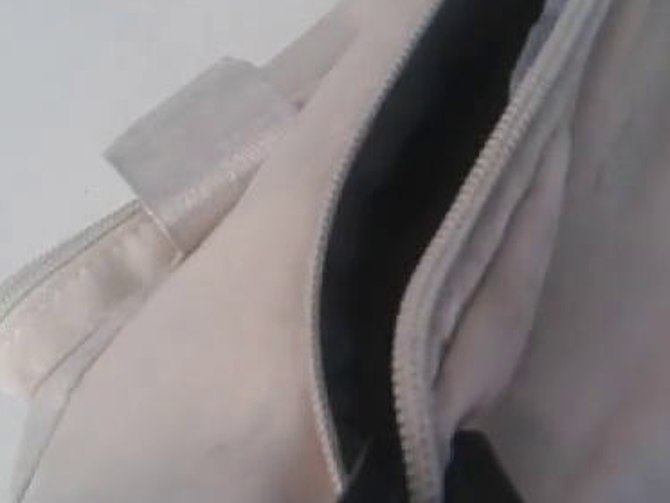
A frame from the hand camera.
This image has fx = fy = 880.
**Question:** Please verify whether the lens is less than 50cm from point (114, 110). Write 1 for yes and 0 for no.
**Answer:** 1

**Question:** Please verify whether the lens is less than 70cm from point (108, 166). Write 1 for yes and 0 for no.
**Answer:** 1

**Question:** Please verify whether the lens is less than 20cm from point (54, 17). Write 1 for yes and 0 for no.
**Answer:** 0

**Question:** Please verify whether the lens is less than 22cm from point (69, 130). Write 1 for yes and 0 for no.
**Answer:** 0

